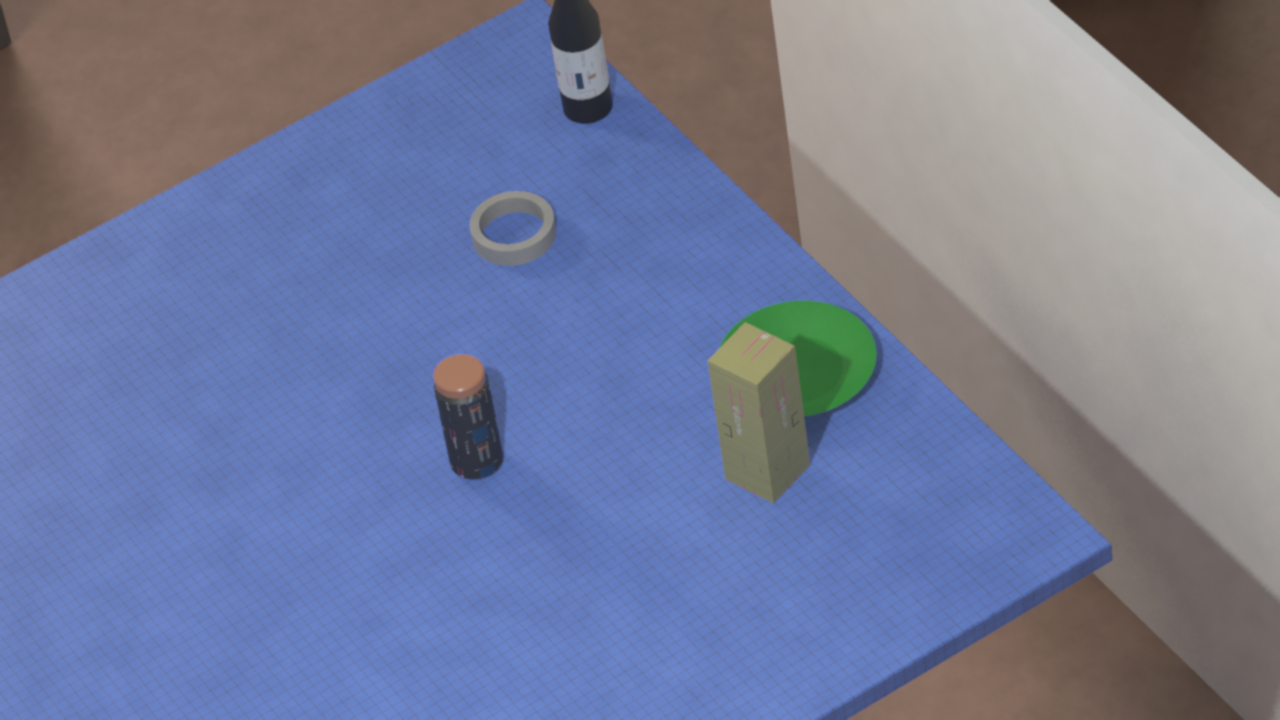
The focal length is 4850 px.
The depth of pixel (447,406) is 5.27 metres.
The z-distance from the camera to the jar at (467,417) is 5.28 metres.
The box at (759,412) is at a depth of 5.17 metres.
The depth of pixel (1163,575) exceeds that of pixel (747,402) by 0.79 metres.
In this image, the depth of pixel (467,464) is roughly 5.33 metres.
